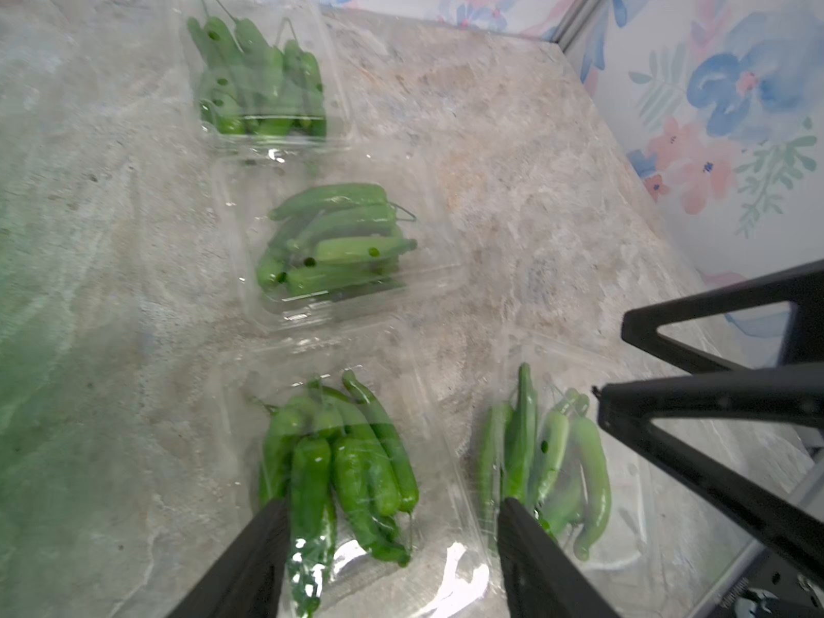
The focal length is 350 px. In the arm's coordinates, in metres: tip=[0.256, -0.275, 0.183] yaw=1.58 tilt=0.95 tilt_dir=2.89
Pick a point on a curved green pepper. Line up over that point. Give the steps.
Curved green pepper: pixel (368, 404)
Spot straight below the gripper: (323, 498)
Gap right in the image: about 0.031 m
Gap up in the image: about 0.056 m
Image right, in the arm's axes = (cos(yaw), sin(yaw)) = (cos(1.58), sin(1.58)) = (-0.009, 1.000)
Image up, in the arm's axes = (-sin(yaw), cos(yaw)) = (-1.000, -0.009)
Move = gap right * image right + gap up * image up = 0.031 * (-0.009, 1.000) + 0.056 * (-1.000, -0.009) = (-0.056, 0.030) m
New position = tip + move = (0.256, -0.275) + (-0.056, 0.030) = (0.200, -0.245) m
Distance to move = sqrt((-0.056)^2 + 0.030^2) = 0.064 m
Lined up before moving (within 0.02 m)? 0.064 >= 0.02, so no
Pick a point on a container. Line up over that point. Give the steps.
Container: pixel (252, 183)
Spot straight below the gripper: (323, 498)
Gap right in the image: about -0.075 m
Gap up in the image: about 0.235 m
Image right, in the arm's axes = (cos(yaw), sin(yaw)) = (cos(1.58), sin(1.58)) = (-0.009, 1.000)
Image up, in the arm's axes = (-sin(yaw), cos(yaw)) = (-1.000, -0.009)
Move = gap right * image right + gap up * image up = -0.075 * (-0.009, 1.000) + 0.235 * (-1.000, -0.009) = (-0.234, -0.077) m
New position = tip + move = (0.256, -0.275) + (-0.234, -0.077) = (0.022, -0.352) m
Distance to move = sqrt((-0.234)^2 + (-0.077)^2) = 0.246 m
Lined up before moving (within 0.02 m)? 0.246 >= 0.02, so no
